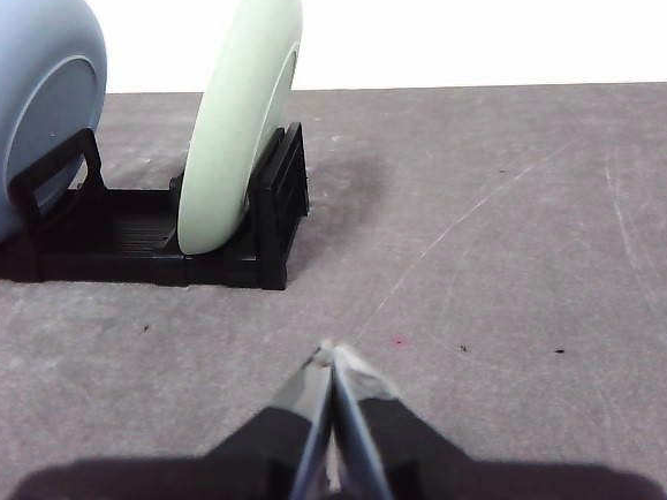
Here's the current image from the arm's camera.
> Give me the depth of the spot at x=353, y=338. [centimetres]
about 31.1 cm
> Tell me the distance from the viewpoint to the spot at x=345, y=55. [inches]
about 28.8 in
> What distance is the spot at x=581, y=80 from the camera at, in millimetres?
about 712 mm
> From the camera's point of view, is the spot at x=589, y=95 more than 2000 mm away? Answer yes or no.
no
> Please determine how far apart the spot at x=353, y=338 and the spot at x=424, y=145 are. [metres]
about 0.309 m
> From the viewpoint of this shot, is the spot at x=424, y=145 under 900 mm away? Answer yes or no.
yes
